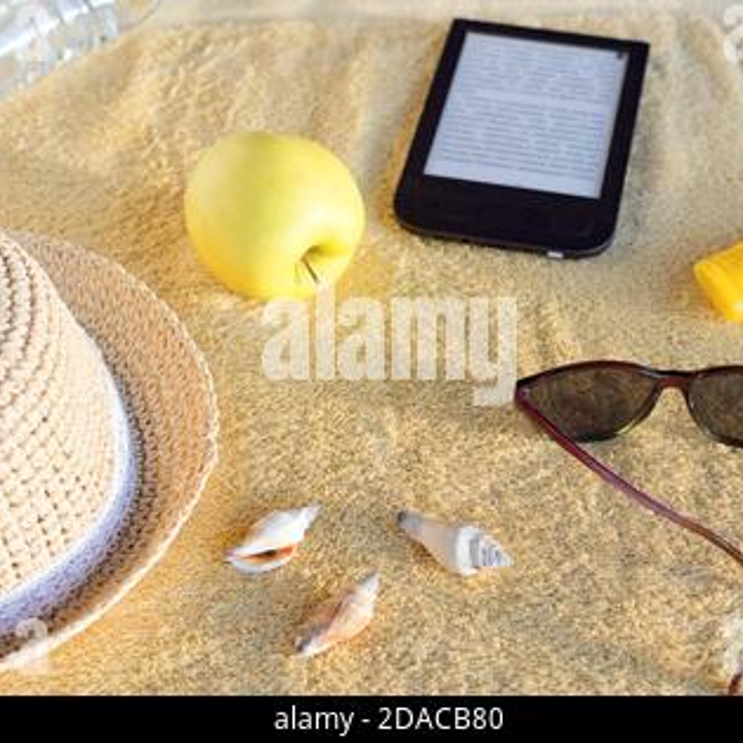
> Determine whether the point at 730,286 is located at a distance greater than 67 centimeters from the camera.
Yep
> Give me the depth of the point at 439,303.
About 107.9 centimeters
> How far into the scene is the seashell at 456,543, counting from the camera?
About 96.3 centimeters
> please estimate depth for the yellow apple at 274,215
About 104.1 centimeters
